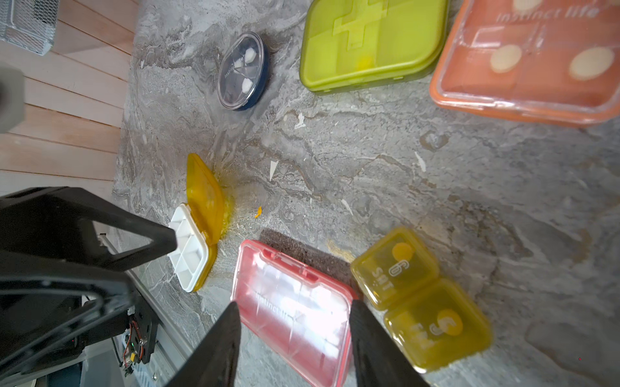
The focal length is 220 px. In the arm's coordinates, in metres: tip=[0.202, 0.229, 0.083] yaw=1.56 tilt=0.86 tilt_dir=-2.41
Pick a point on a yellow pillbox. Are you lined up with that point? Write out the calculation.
Yellow pillbox: pixel (204, 197)
Going straight down, the gripper lands at: (363, 279)
Error right in the picture ~ -0.189 m
Error up in the picture ~ 0.064 m
Picture right, in the arm's axes = (cos(yaw), sin(yaw)) = (cos(1.56), sin(1.56)) = (0.011, 1.000)
Picture up, in the arm's axes = (-sin(yaw), cos(yaw)) = (-1.000, 0.011)
Move = error right * picture right + error up * picture up = -0.189 * (0.011, 1.000) + 0.064 * (-1.000, 0.011) = (-0.066, -0.188) m
New position = tip + move = (0.202, 0.229) + (-0.066, -0.188) = (0.136, 0.041) m
Length of the move = sqrt((-0.066)**2 + (-0.188)**2) = 0.199 m
Lined up (within 0.02 m)? 0.199 >= 0.02, so no
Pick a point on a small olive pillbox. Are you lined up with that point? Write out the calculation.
Small olive pillbox: pixel (419, 301)
Going straight down, the gripper lands at: (363, 279)
Error right in the picture ~ 0.039 m
Error up in the picture ~ 0.001 m
Picture right, in the arm's axes = (cos(yaw), sin(yaw)) = (cos(1.56), sin(1.56)) = (0.011, 1.000)
Picture up, in the arm's axes = (-sin(yaw), cos(yaw)) = (-1.000, 0.011)
Move = error right * picture right + error up * picture up = 0.039 * (0.011, 1.000) + 0.001 * (-1.000, 0.011) = (-0.001, 0.039) m
New position = tip + move = (0.202, 0.229) + (-0.001, 0.039) = (0.201, 0.268) m
Length of the move = sqrt((-0.001)**2 + 0.039**2) = 0.039 m
Lined up (within 0.02 m)? 0.039 >= 0.02, so no
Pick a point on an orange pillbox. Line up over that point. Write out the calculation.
Orange pillbox: pixel (527, 60)
Going straight down, the gripper lands at: (363, 279)
Error right in the picture ~ 0.087 m
Error up in the picture ~ 0.106 m
Picture right, in the arm's axes = (cos(yaw), sin(yaw)) = (cos(1.56), sin(1.56)) = (0.011, 1.000)
Picture up, in the arm's axes = (-sin(yaw), cos(yaw)) = (-1.000, 0.011)
Move = error right * picture right + error up * picture up = 0.087 * (0.011, 1.000) + 0.106 * (-1.000, 0.011) = (-0.105, 0.088) m
New position = tip + move = (0.202, 0.229) + (-0.105, 0.088) = (0.097, 0.317) m
Length of the move = sqrt((-0.105)**2 + 0.088**2) = 0.137 m
Already lined up (within 0.02 m)? 0.137 >= 0.02, so no
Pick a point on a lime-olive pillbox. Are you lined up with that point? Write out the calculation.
Lime-olive pillbox: pixel (368, 43)
Going straight down, the gripper lands at: (363, 279)
Error right in the picture ~ 0.018 m
Error up in the picture ~ 0.145 m
Picture right, in the arm's axes = (cos(yaw), sin(yaw)) = (cos(1.56), sin(1.56)) = (0.011, 1.000)
Picture up, in the arm's axes = (-sin(yaw), cos(yaw)) = (-1.000, 0.011)
Move = error right * picture right + error up * picture up = 0.018 * (0.011, 1.000) + 0.145 * (-1.000, 0.011) = (-0.145, 0.020) m
New position = tip + move = (0.202, 0.229) + (-0.145, 0.020) = (0.057, 0.249) m
Length of the move = sqrt((-0.145)**2 + 0.020**2) = 0.146 m
Lined up (within 0.02 m)? 0.146 >= 0.02, so no
